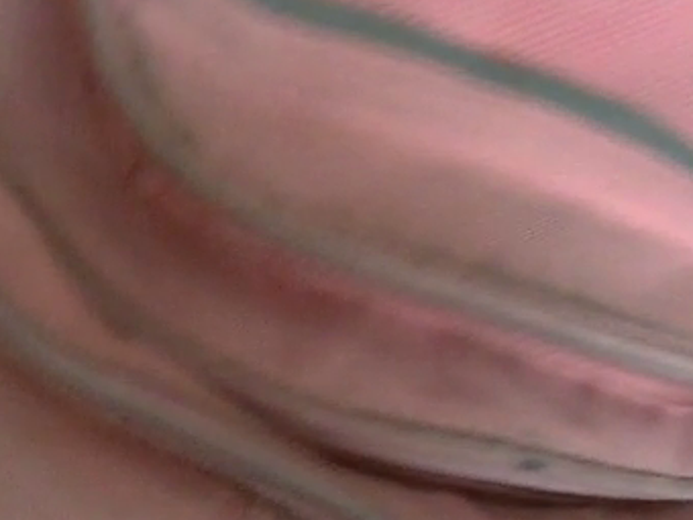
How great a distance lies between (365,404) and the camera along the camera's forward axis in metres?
0.15

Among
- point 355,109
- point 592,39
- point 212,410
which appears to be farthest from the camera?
point 592,39

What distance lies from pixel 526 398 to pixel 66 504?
97mm

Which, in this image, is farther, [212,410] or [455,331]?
[455,331]

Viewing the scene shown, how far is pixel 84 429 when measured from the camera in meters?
0.13

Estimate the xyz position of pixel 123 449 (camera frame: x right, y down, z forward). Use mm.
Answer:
(-38, 32, 133)

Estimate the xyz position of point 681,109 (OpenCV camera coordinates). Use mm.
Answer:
(89, -39, 229)

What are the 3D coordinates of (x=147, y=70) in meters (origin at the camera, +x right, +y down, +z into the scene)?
(-0.037, -0.035, 0.153)

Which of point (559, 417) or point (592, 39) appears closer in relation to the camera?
point (559, 417)

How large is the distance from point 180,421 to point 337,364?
0.112ft

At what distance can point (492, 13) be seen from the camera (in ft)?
0.65

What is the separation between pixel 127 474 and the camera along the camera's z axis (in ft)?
0.43

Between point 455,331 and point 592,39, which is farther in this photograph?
point 592,39

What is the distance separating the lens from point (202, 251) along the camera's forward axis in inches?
5.99

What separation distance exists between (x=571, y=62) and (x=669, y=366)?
0.08 m

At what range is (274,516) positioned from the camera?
0.446 ft

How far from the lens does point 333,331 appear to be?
157mm

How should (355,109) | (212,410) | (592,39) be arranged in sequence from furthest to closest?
(592,39)
(355,109)
(212,410)

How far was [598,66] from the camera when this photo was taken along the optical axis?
0.703 feet

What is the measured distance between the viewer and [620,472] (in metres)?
0.18

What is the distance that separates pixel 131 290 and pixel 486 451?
0.256ft

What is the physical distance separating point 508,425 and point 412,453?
0.94 inches

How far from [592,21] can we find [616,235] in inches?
2.52
